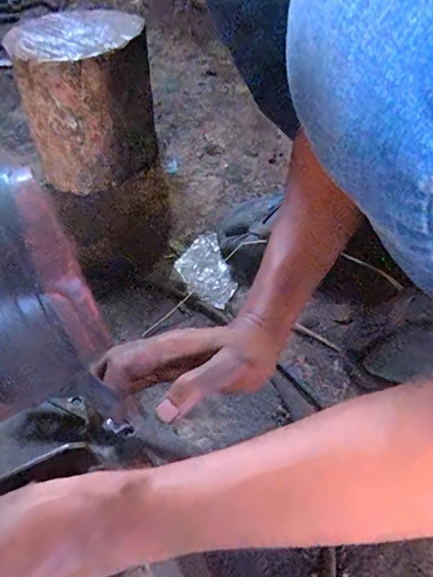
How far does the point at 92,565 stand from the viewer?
0.766ft

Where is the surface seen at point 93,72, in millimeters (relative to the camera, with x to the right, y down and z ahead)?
(-156, -276, 548)

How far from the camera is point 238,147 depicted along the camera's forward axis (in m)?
0.738

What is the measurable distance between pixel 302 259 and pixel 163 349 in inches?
5.60

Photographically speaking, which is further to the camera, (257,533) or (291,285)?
(291,285)

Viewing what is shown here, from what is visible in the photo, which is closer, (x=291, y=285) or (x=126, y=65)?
(x=291, y=285)

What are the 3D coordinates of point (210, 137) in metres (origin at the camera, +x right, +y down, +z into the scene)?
(-0.011, -0.270, 0.767)

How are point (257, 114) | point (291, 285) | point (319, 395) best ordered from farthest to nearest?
point (257, 114)
point (319, 395)
point (291, 285)

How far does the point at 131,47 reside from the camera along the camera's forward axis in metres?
0.589

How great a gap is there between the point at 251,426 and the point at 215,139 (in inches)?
20.62

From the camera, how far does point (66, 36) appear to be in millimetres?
580

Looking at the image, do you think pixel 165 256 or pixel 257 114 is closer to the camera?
pixel 165 256

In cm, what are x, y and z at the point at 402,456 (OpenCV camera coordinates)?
(9.4, 8.6, 21.6)

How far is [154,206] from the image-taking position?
663 millimetres

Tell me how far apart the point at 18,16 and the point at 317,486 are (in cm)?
144.0

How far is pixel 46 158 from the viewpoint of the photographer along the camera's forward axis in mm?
648

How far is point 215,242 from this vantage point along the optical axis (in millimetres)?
588

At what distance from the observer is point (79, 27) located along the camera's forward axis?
606 millimetres

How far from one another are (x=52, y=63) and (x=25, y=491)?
49.8 centimetres

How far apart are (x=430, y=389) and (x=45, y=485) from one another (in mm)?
230

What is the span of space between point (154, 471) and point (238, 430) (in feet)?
0.627

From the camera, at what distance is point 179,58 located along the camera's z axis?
961 millimetres

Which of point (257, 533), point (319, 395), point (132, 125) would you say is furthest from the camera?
point (132, 125)
